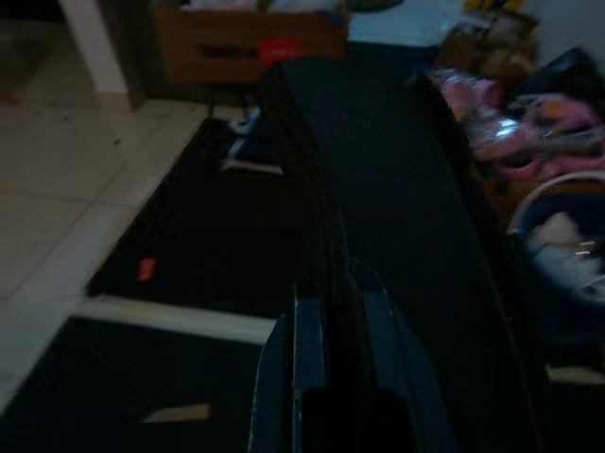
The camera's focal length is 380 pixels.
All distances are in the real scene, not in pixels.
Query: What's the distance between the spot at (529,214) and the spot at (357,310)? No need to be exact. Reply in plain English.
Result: A straight line from the spot at (529,214) to the spot at (357,310) would be 86 centimeters long.
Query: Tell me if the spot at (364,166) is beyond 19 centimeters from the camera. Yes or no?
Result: no
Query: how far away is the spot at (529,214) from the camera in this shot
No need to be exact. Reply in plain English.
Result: The spot at (529,214) sits 80 centimeters from the camera.
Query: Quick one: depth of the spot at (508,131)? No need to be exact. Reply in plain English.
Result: Along the camera's viewing axis, the spot at (508,131) is 89 centimeters out.
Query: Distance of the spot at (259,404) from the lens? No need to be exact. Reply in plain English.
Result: The camera is separated from the spot at (259,404) by 8 centimeters.
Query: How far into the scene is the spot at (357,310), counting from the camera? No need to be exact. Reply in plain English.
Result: In camera coordinates, the spot at (357,310) has a depth of 8 centimeters.
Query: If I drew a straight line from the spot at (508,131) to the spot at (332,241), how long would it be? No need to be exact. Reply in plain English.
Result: The spot at (332,241) lies at a distance from the spot at (508,131) of about 94 centimeters.
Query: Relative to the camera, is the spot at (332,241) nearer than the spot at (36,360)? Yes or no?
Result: yes
